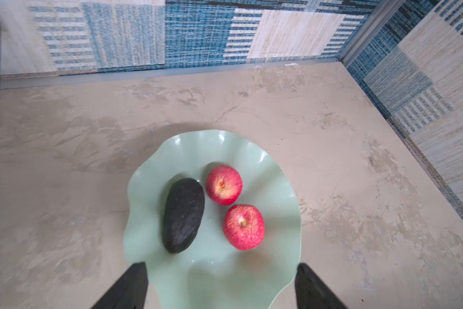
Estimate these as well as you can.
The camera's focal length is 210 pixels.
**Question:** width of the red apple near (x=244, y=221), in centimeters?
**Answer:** roughly 6cm

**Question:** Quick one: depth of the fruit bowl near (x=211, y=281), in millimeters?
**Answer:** Depth: 272mm.

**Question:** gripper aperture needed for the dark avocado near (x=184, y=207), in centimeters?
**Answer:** Looks like 5cm.

